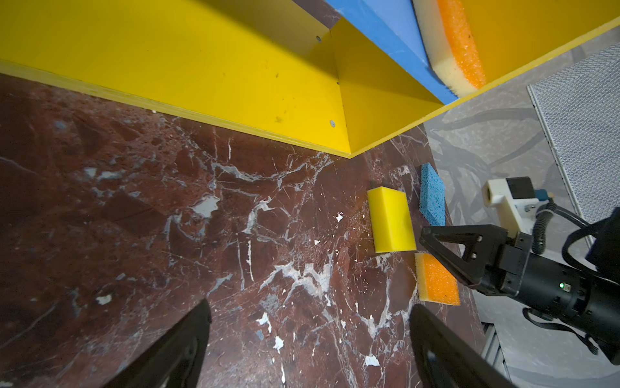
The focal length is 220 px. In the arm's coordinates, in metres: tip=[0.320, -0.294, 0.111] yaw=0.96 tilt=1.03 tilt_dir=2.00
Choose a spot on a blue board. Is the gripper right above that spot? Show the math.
Blue board: at (384, 19)
Where the gripper would land: (221, 304)
Error right in the picture ≈ 0.019 m
Error up in the picture ≈ 0.144 m
Picture right, in the arm's axes = (cos(yaw), sin(yaw)) = (cos(0.96), sin(0.96)) = (0.574, 0.819)
Picture up, in the arm's axes = (-sin(yaw), cos(yaw)) = (-0.819, 0.574)
Move = error right × picture right + error up × picture up = 0.019 × (0.574, 0.819) + 0.144 × (-0.819, 0.574) = (-0.107, 0.098) m
Goal = tip + move = (0.320, -0.294) + (-0.107, 0.098) = (0.213, -0.196) m
Length of the move = √((-0.107)² + 0.098²) = 0.145 m
Lined up (within 0.02 m)? 0.145 ≥ 0.02, so no
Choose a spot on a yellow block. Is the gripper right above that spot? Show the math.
Yellow block: at (390, 219)
Where the gripper would land: (221, 304)
Error right in the picture ≈ 0.212 m
Error up in the picture ≈ 0.090 m
Picture right, in the arm's axes = (cos(yaw), sin(yaw)) = (cos(0.96), sin(0.96)) = (0.574, 0.819)
Picture up, in the arm's axes = (-sin(yaw), cos(yaw)) = (-0.819, 0.574)
Move = error right × picture right + error up × picture up = 0.212 × (0.574, 0.819) + 0.090 × (-0.819, 0.574) = (0.048, 0.225) m
Goal = tip + move = (0.320, -0.294) + (0.048, 0.225) = (0.368, -0.069) m
Length of the move = √(0.048² + 0.225²) = 0.230 m
Lined up (within 0.02 m)? 0.230 ≥ 0.02, so no
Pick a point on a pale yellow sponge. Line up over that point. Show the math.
Pale yellow sponge: at (450, 49)
Where the gripper would land: (221, 304)
Error right in the picture ≈ 0.079 m
Error up in the picture ≈ 0.154 m
Picture right, in the arm's axes = (cos(yaw), sin(yaw)) = (cos(0.96), sin(0.96)) = (0.574, 0.819)
Picture up, in the arm's axes = (-sin(yaw), cos(yaw)) = (-0.819, 0.574)
Move = error right × picture right + error up × picture up = 0.079 × (0.574, 0.819) + 0.154 × (-0.819, 0.574) = (-0.081, 0.153) m
Goal = tip + move = (0.320, -0.294) + (-0.081, 0.153) = (0.239, -0.141) m
Length of the move = √((-0.081)² + 0.153²) = 0.173 m
Lined up to begin with (within 0.02 m)? 0.173 ≥ 0.02, so no
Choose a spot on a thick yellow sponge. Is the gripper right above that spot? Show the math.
Thick yellow sponge: at (438, 288)
Where the gripper would land: (221, 304)
Error right in the picture ≈ 0.345 m
Error up in the picture ≈ 0.002 m
Picture right, in the arm's axes = (cos(yaw), sin(yaw)) = (cos(0.96), sin(0.96)) = (0.574, 0.819)
Picture up, in the arm's axes = (-sin(yaw), cos(yaw)) = (-0.819, 0.574)
Move = error right × picture right + error up × picture up = 0.345 × (0.574, 0.819) + 0.002 × (-0.819, 0.574) = (0.196, 0.284) m
Goal = tip + move = (0.320, -0.294) + (0.196, 0.284) = (0.516, -0.010) m
Length of the move = √(0.196² + 0.284²) = 0.345 m
Lined up (within 0.02 m)? 0.345 ≥ 0.02, so no
